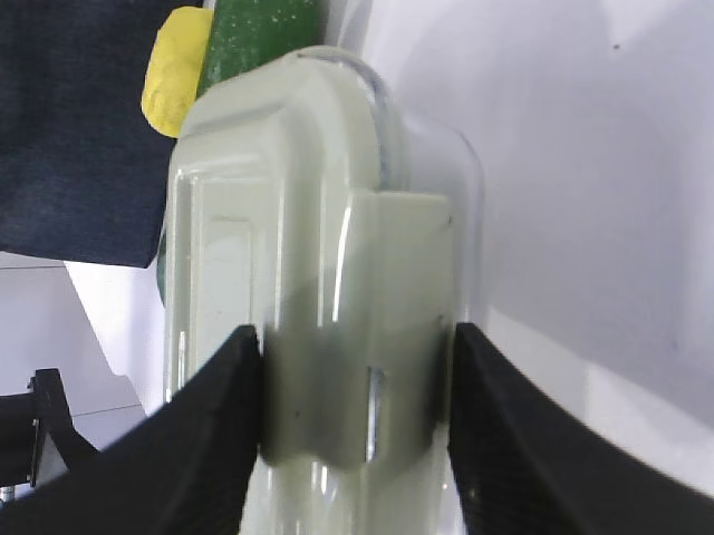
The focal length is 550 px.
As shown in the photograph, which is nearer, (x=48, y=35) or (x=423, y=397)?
(x=423, y=397)

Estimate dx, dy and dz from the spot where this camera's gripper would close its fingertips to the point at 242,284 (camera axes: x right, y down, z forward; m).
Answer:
(-0.025, -0.017, 0.003)

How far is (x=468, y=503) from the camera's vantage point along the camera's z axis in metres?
0.101

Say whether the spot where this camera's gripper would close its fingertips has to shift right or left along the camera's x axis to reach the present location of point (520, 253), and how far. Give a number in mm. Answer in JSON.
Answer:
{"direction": "right", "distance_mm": 42}

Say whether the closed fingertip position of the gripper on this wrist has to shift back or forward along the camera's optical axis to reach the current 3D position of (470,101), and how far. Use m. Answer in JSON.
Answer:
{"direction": "forward", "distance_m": 0.029}

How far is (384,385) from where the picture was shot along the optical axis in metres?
0.097

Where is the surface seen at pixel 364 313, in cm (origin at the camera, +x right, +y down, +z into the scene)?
(0.1, 1.2, 9.5)

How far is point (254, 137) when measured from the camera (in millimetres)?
115

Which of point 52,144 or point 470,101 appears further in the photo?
point 52,144

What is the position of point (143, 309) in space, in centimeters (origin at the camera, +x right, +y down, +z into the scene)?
(-16.0, 4.6, 40.7)

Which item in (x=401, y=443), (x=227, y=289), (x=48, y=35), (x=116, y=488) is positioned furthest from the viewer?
(x=48, y=35)

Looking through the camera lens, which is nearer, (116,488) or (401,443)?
(116,488)

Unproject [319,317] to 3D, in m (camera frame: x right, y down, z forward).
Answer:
(-0.007, 0.013, 0.099)

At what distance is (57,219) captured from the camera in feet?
1.075

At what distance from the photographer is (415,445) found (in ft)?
0.335

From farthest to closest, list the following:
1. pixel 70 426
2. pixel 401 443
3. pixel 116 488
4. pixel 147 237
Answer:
pixel 70 426 → pixel 147 237 → pixel 401 443 → pixel 116 488

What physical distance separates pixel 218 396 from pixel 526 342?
0.269 ft

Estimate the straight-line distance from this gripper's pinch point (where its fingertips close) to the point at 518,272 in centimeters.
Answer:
4.9

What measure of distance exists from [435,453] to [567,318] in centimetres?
4.7

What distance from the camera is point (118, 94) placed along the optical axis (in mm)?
302

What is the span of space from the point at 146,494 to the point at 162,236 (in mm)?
324

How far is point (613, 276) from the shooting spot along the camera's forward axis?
119 millimetres

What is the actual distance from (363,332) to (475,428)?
0.99 inches

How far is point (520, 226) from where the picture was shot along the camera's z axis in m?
0.138

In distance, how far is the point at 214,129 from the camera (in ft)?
0.445

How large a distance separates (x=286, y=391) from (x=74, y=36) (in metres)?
0.257

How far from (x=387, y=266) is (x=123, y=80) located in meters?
0.262
